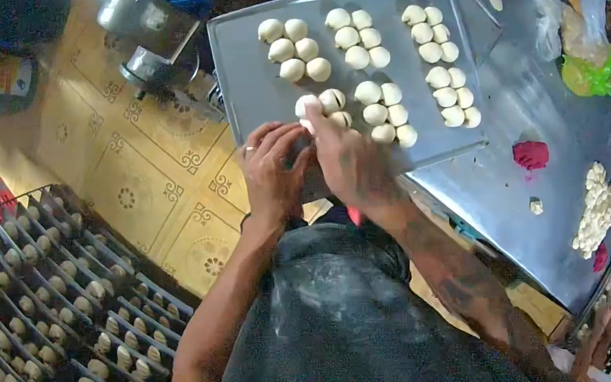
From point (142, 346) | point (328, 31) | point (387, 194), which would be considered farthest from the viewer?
point (142, 346)

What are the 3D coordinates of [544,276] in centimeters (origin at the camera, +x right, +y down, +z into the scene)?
(78.7, 30.6, 70.9)

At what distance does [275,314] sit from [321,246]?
0.174 meters

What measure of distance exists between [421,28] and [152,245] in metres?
1.475

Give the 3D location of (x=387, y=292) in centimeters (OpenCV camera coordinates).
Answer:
(10.1, 13.1, 34.8)

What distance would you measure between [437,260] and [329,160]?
0.196 meters

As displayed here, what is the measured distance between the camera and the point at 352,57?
0.420 m

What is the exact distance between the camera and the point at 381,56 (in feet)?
1.385

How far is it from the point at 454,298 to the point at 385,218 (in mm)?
150

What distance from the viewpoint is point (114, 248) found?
3.878ft

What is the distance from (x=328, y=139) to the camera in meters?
0.382

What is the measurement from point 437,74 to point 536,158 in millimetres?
417

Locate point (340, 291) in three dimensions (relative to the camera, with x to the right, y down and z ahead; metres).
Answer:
(0.042, 0.128, 0.355)

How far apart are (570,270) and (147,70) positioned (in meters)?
1.481

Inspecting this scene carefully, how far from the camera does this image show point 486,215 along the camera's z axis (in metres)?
0.625

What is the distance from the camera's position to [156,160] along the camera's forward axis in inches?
50.17

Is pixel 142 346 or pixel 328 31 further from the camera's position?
pixel 142 346

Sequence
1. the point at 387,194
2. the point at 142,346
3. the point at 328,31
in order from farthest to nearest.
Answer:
1. the point at 142,346
2. the point at 328,31
3. the point at 387,194

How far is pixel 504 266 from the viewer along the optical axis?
1312mm

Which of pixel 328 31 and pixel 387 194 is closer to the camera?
pixel 387 194

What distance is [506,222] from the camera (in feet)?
2.085

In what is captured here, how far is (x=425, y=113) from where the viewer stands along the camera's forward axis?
1.520 ft
